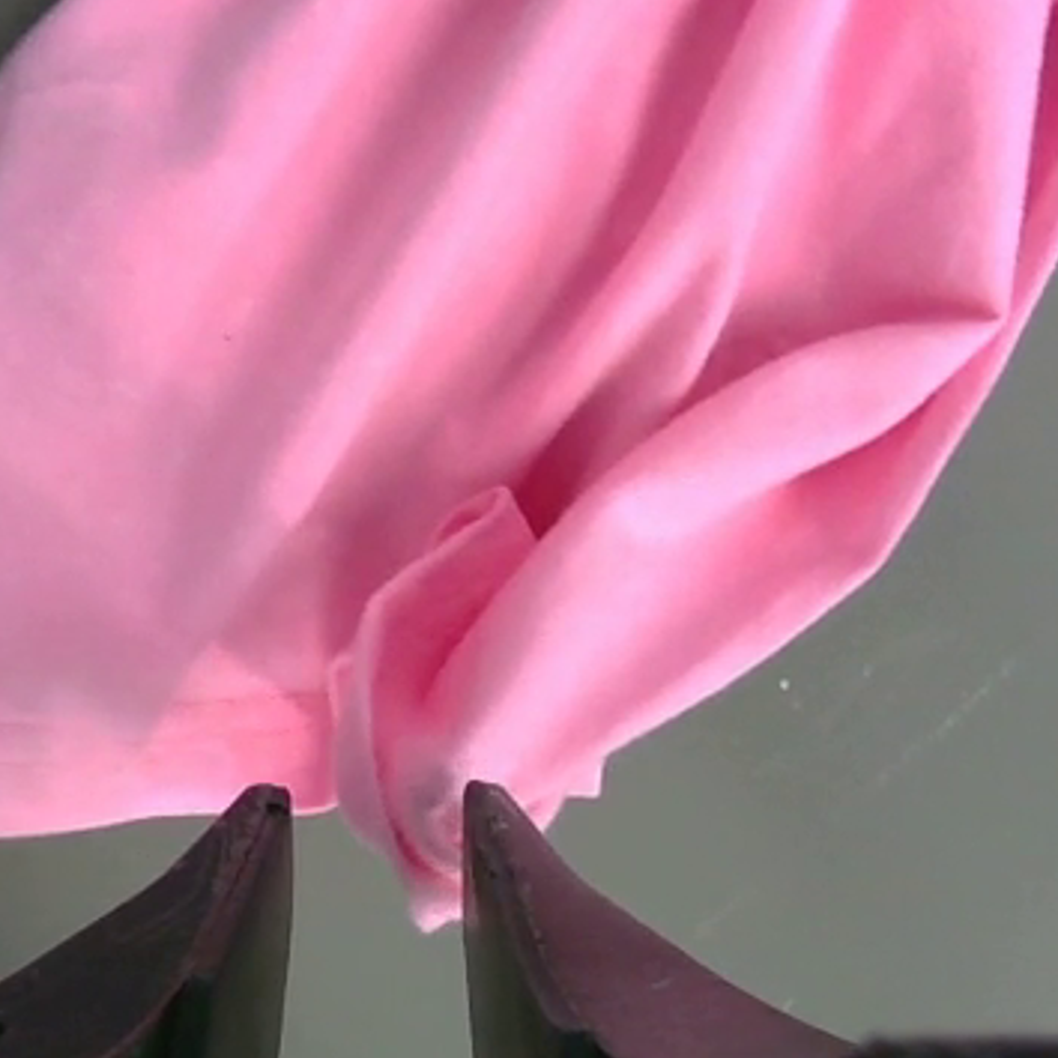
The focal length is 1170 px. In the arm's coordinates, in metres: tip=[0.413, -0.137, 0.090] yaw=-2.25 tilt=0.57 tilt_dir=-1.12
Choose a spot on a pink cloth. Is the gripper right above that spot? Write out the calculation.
Pink cloth: pixel (387, 363)
Where the gripper would land: (290, 665)
Gap right in the picture ≈ 0.012 m
Gap up in the picture ≈ 0.052 m
Picture right, in the arm's axes = (cos(yaw), sin(yaw)) = (cos(-2.25), sin(-2.25)) = (-0.628, -0.778)
Picture up, in the arm's axes = (-sin(yaw), cos(yaw)) = (0.778, -0.628)
Move = gap right * picture right + gap up * picture up = 0.012 * (-0.628, -0.778) + 0.052 * (0.778, -0.628) = (0.033, -0.042) m
Target = tip + move = (0.413, -0.137) + (0.033, -0.042) = (0.446, -0.179) m
Distance to move = sqrt(0.033^2 + (-0.042)^2) = 0.053 m
Lined up (within 0.02 m)? 0.053 >= 0.02, so no
